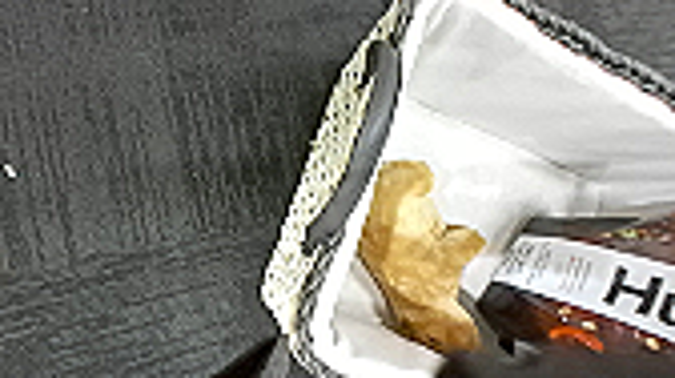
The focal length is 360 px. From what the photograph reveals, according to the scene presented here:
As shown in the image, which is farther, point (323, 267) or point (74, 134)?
point (74, 134)

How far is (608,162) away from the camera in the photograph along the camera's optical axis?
39.6 centimetres

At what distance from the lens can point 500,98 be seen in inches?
13.73

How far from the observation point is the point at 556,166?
44.7 cm

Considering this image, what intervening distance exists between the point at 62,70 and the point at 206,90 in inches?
5.25

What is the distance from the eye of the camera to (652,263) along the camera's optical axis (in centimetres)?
29.7

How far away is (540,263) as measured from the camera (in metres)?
0.359

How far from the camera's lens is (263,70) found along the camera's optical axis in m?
0.392

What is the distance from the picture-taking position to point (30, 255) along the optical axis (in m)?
0.322

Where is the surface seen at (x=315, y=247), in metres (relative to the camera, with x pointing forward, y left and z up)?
(0.229, 0.011, -0.031)

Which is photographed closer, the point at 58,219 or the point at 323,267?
the point at 323,267

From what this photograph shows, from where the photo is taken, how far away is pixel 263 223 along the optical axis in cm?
37.8

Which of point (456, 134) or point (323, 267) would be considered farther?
point (456, 134)

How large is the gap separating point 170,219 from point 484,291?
1.124ft

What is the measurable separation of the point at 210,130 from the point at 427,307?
27.6 cm

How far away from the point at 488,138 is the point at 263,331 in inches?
13.19

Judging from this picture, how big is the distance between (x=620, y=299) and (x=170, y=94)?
1.483 feet

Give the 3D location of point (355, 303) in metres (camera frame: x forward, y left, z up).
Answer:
(0.363, -0.023, -0.105)

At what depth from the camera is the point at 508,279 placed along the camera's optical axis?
37.7cm

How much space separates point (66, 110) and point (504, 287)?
470 millimetres

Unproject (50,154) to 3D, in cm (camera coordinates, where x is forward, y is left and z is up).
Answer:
(33.5, 26.5, 4.2)
